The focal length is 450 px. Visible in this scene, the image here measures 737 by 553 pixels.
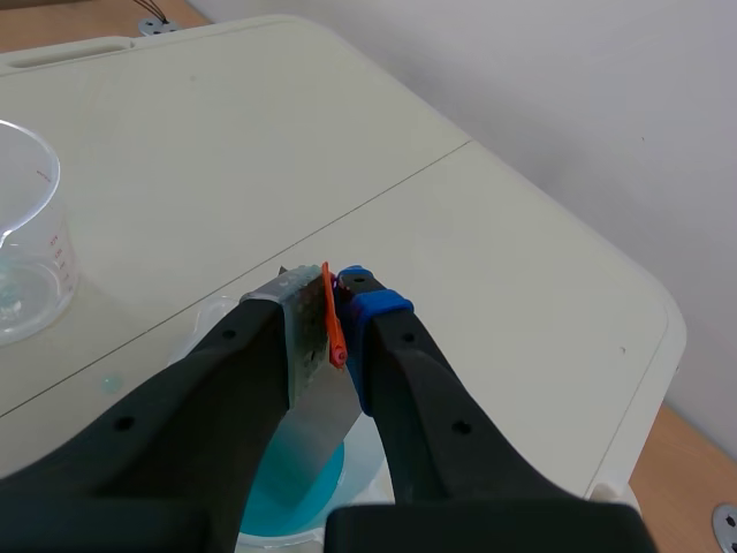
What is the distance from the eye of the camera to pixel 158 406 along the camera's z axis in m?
0.067

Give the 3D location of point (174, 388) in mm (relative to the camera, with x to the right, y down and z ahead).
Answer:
(-32, 18, 71)

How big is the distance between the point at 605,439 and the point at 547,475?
0.189 ft

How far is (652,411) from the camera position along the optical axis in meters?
0.326

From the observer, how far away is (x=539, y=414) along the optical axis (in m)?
0.301

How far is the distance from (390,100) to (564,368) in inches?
12.40

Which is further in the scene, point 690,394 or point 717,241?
point 690,394

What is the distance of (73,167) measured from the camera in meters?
0.313

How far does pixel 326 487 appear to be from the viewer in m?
0.212

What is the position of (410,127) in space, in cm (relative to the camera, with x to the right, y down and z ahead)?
(3.5, -14.8, 45.4)

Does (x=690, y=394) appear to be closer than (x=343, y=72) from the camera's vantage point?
No

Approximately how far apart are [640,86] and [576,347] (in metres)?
0.317

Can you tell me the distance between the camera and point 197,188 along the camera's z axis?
33.4 centimetres

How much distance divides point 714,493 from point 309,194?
0.651 meters

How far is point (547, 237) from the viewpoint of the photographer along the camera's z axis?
0.414 meters

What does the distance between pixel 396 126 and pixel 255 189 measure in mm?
173

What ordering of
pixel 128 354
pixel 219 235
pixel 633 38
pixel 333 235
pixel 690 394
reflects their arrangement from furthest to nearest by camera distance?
pixel 690 394, pixel 633 38, pixel 333 235, pixel 219 235, pixel 128 354

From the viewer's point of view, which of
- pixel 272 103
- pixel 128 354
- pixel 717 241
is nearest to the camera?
pixel 128 354

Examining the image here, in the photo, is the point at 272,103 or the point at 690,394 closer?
the point at 272,103

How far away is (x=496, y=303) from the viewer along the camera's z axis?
34.9 cm

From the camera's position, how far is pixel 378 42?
65.8 centimetres

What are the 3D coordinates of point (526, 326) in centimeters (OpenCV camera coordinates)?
(11.5, 4.0, 34.4)

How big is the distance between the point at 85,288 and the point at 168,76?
0.741 feet
